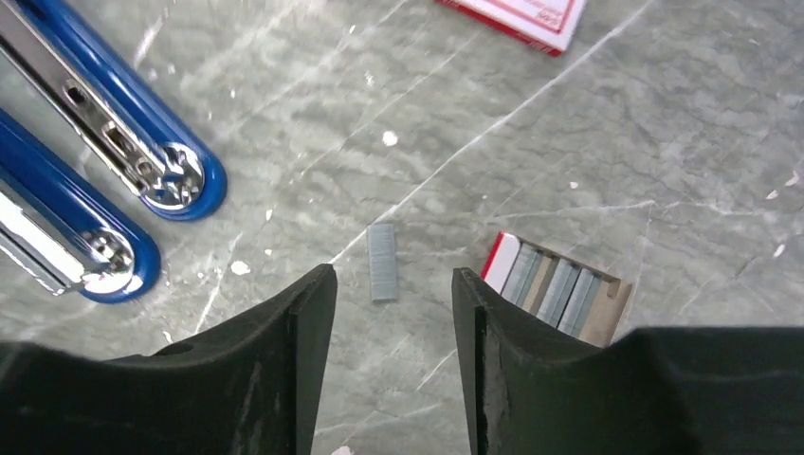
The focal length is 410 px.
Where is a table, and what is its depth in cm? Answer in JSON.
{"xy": [616, 142], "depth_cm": 21.5}
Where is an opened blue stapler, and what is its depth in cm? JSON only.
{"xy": [123, 142], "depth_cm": 16.4}
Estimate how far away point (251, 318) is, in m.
0.095
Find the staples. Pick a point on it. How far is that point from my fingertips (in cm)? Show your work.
Where the fingertips would meet: pixel (393, 277), depth ≈ 14.9 cm
Staples: pixel (382, 263), depth ≈ 19.6 cm
Ahead = object depth - fingertip depth = 19.6 - 14.9 = 4.7 cm
Right of the fingertips ≈ -0.7 cm
Down from the fingertips ≈ -0.1 cm
Distance = sqrt(ahead^2 + right^2 + down^2) = sqrt(4.7^2 + (-0.7)^2 + (-0.1)^2) = 4.8 cm
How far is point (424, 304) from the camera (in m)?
0.207
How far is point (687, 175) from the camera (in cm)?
22.1
